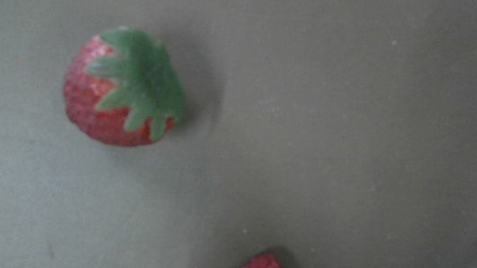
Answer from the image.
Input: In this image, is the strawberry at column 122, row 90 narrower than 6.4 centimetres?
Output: yes
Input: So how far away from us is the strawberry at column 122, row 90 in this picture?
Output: 10.6 centimetres
